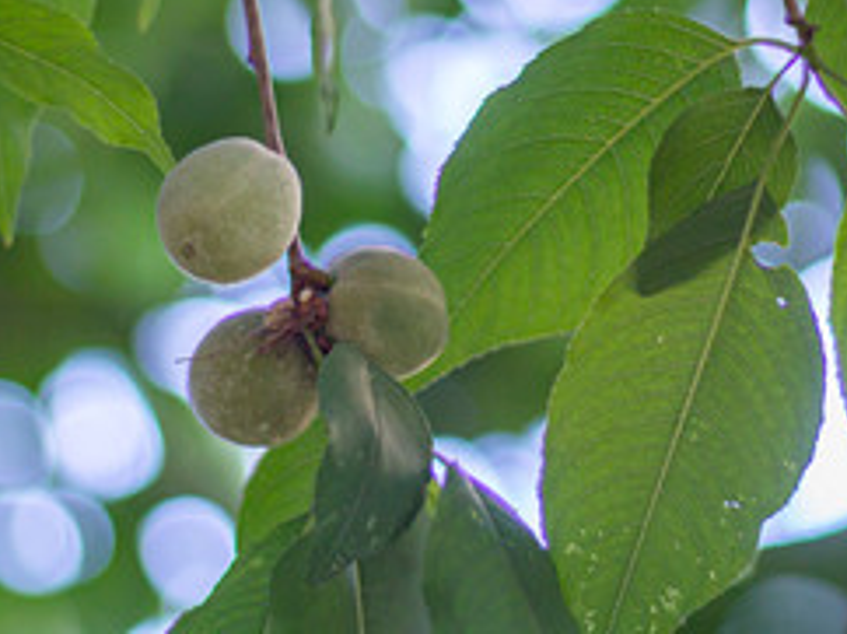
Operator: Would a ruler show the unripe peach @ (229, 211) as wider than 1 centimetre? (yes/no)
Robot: yes
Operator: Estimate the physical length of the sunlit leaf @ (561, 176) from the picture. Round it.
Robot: It measures roughly 10 centimetres.
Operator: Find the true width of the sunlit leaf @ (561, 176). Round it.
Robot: 4 centimetres or so.
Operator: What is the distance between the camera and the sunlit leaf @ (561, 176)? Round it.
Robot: Maybe 64 centimetres.
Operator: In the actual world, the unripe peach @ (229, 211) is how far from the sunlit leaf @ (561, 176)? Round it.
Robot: ~8 centimetres
